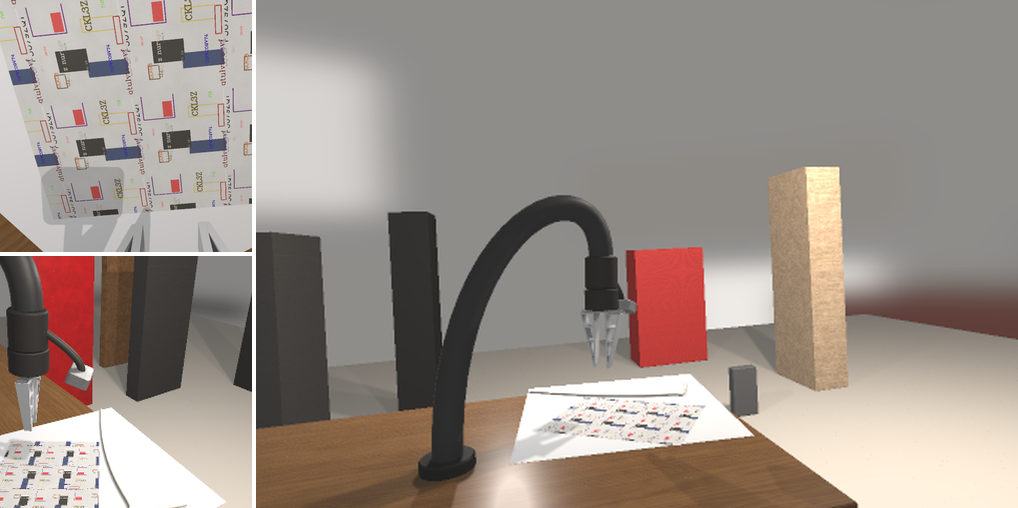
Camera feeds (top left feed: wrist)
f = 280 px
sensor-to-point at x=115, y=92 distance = 22.1 centimetres
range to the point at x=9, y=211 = 27.8 centimetres
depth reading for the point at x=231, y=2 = 18.5 centimetres
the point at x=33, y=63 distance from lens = 22.2 centimetres
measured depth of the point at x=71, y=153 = 24.6 centimetres
